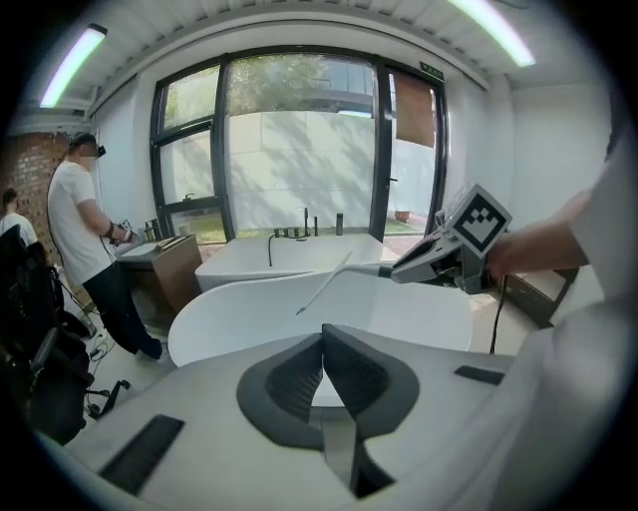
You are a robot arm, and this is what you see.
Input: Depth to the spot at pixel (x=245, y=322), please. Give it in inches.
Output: The camera is 32.6 inches from the spot at pixel (x=245, y=322).
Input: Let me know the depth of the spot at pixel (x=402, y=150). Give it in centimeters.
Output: Roughly 136.5 centimeters from the viewpoint.
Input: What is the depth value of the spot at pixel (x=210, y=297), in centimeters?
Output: I'd estimate 69.9 centimeters.
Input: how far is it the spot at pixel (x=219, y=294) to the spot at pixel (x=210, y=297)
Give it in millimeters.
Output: Just about 52 millimeters.
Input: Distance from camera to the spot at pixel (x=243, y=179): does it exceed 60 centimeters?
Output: yes
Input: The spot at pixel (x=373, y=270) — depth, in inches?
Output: Close to 11.3 inches.
